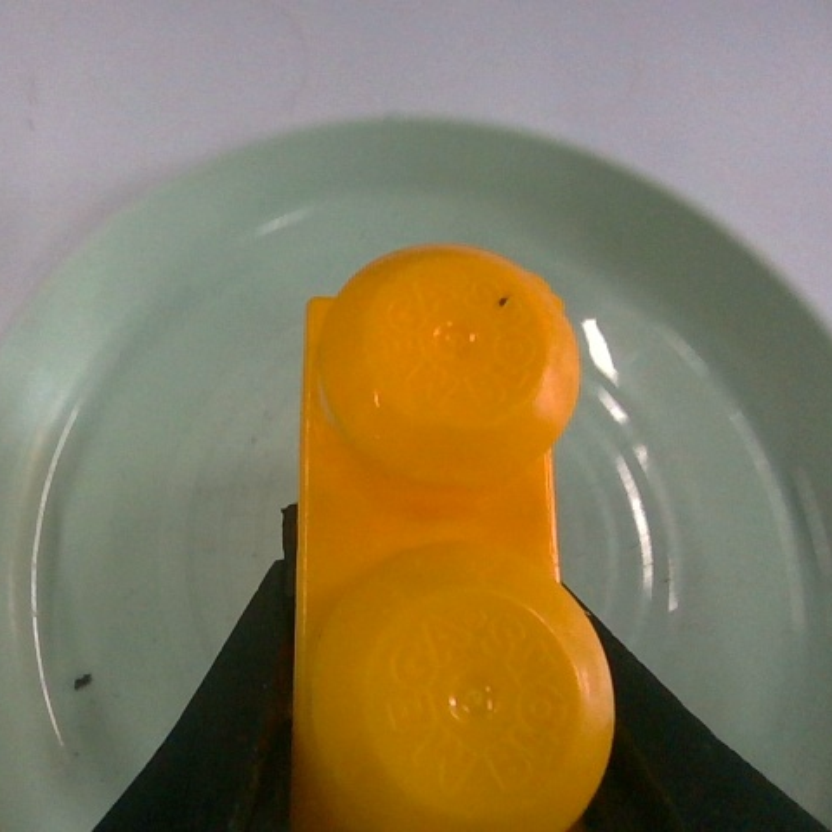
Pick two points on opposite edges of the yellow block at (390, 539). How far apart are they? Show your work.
True size ≈ 2.7 cm
Edge pixels: (300, 539), (555, 539)
Size in pixels = 555 - 300 = 255 px
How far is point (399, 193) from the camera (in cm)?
16.3
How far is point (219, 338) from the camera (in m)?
0.153
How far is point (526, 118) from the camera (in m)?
0.183
